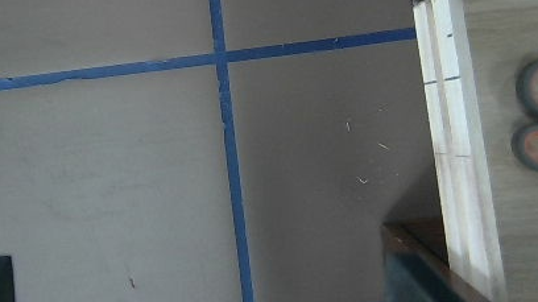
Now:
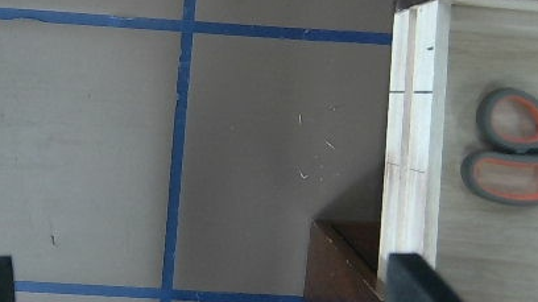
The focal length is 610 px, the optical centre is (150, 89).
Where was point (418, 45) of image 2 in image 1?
[439, 34]
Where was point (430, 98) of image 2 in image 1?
[459, 83]
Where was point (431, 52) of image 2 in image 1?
[451, 38]
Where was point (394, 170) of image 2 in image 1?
[444, 159]
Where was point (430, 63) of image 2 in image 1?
[452, 50]
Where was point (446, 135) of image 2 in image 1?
[489, 115]
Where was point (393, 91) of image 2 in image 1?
[427, 82]
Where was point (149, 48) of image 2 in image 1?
[188, 85]
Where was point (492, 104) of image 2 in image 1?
[529, 77]
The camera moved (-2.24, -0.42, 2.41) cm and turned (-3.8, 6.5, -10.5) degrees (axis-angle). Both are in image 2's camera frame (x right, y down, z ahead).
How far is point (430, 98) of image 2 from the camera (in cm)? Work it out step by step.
In image 1: (459, 83)
Lens distortion: small
Corrected for the turn = (459, 83) rotated by (3.8, -6.5, 10.5) degrees = (377, 92)
Disparity in x = 377 − 430 = -53 px
Pixels from centre = 377 − 150 = 227 px
Depth = (focal length × move right − pixels from centre × move ahead) / disparity = (610 × (-2.24) − 227 × 2.41) / (-53) = (-1366.4 − 547.07) / (-53) = -1913.47 / (-53) = 36.1 cm
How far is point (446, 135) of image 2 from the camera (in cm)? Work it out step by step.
In image 1: (489, 115)
Lens distortion: small
Corrected for the turn = (489, 115) rotated by (3.8, -6.5, 10.5) degrees = (397, 126)
Disparity in x = 397 − 446 = -49 px
Pixels from centre = 397 − 150 = 247 px
Depth = (focal length × move right − pixels from centre × move ahead) / disparity = (610 × (-2.24) − 247 × 2.41) / (-49) = (-1366.4 − 595.27) / (-49) = -1961.67 / (-49) = 40.0 cm
